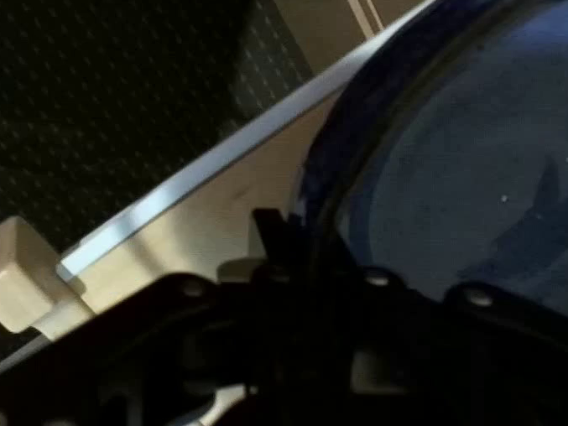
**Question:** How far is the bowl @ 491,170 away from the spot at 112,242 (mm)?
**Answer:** Looks like 134 millimetres.

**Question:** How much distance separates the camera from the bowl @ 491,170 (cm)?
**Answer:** Somewhere near 20.9 centimetres.

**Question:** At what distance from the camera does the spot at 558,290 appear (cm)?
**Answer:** Depth: 23.9 centimetres.

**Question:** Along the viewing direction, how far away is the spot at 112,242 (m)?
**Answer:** About 0.228 metres from the camera.

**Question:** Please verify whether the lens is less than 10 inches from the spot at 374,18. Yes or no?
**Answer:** No.

